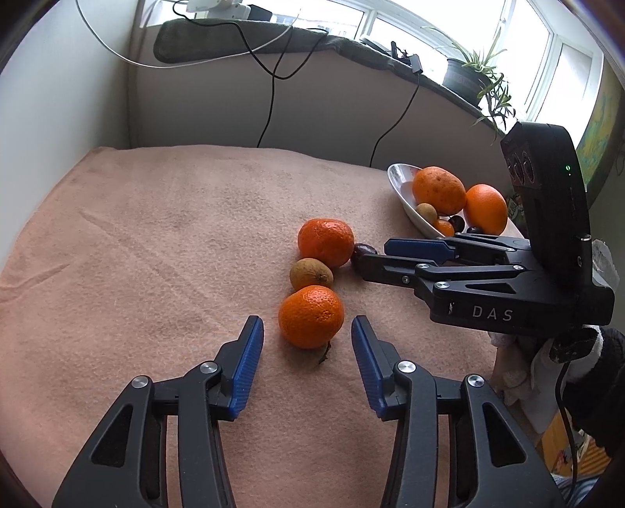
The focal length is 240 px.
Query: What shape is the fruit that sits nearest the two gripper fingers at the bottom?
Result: It is round, almost like a ball.
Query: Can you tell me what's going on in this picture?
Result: A gripper at the bottom edge faces some fruit on a pinkish-beige cloth, while another black gripper marked DAS reaches in from the right near a bowl of fruit, with windows behind.
Query: please estimate depth for the small mandarin located at (311, 317)
Answer in a sentence.
Result: The estimated depth of the small mandarin located at (311, 317) from the camera is 0.12m.
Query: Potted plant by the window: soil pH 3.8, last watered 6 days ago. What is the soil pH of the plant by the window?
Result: The soil pH is 3.8.
Query: Depth estimate for the point at (479, 160), please. Answer in a sentence.
Result: The point at (479, 160) appears at a camera distance of 0.54m.
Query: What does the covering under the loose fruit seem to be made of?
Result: It seems to be made of a soft, fuzzy fabric.
Query: hey which is further back, the point at (156, 96) or the point at (200, 334)
Answer in a sentence.
Result: Of the point at (156, 96) and the point at (200, 334), the more remote from the camera is the point at (156, 96).
